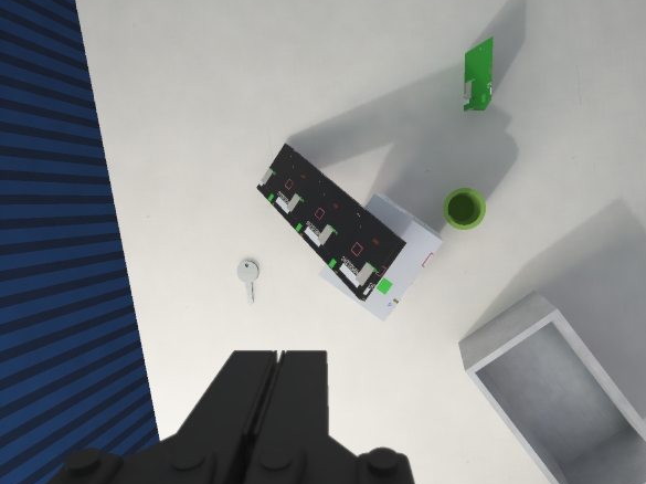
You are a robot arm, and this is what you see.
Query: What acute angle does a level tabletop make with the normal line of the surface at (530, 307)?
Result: About 0 deg.
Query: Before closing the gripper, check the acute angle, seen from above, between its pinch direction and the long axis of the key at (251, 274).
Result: About 83 deg.
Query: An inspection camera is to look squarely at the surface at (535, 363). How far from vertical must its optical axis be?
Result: About 0 deg.
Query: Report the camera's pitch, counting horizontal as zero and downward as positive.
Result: About 77 deg.
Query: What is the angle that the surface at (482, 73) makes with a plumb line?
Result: About 22 deg.
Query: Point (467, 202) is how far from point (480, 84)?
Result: About 11.2 cm.
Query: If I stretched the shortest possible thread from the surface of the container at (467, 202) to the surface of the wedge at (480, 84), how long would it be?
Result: About 7.9 cm.
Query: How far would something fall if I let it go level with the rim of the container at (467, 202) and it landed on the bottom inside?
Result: About 4.0 cm.
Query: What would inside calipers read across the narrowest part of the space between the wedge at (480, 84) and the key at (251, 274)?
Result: About 27.1 cm.
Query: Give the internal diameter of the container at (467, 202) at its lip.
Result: About 3.0 cm.
